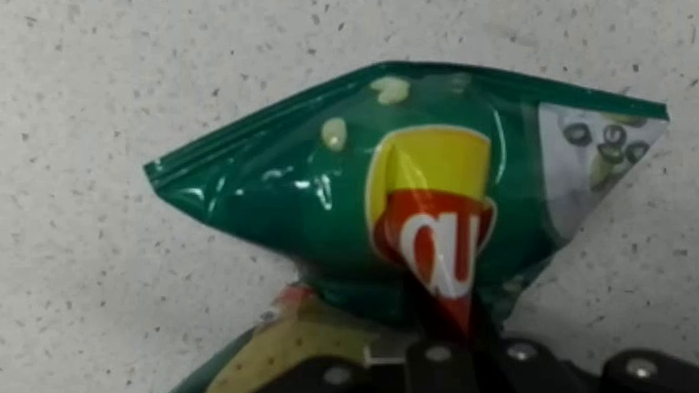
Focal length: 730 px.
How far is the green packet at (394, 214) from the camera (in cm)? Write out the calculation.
Actual size ≈ 6.1 cm
Opposite edges: (378, 322), (418, 62)
Size in pixels = sqrt((418 - 378)^2 + (322 - 62)^2) = 263 px
Depth = focal length * actual size / size in pixels = 730 * 6.1 / 263 = 16.9 cm
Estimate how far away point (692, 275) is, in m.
0.24
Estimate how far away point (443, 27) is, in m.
0.23
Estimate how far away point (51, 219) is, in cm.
25.7
